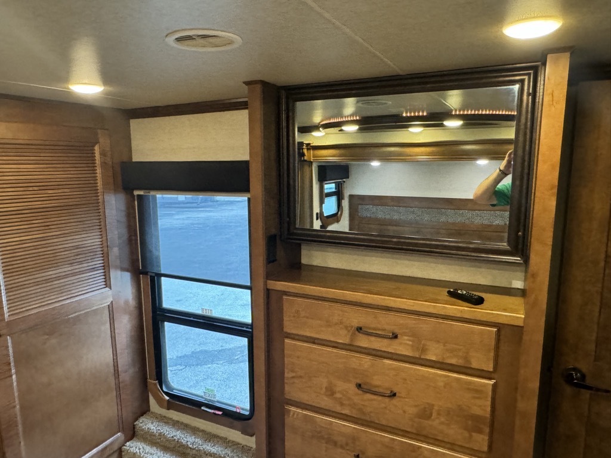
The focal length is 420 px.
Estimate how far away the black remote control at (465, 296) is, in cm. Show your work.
Opposite edges: (447, 290), (484, 302)
Physical size parallel to the image plane ≈ 13.6 cm
Size in the image = √((484 - 447)² + (302 - 290)²) = 39 px
Depth = focal length · physical size / size in the image = 420 · 13.6 / 39 = 146.5 cm
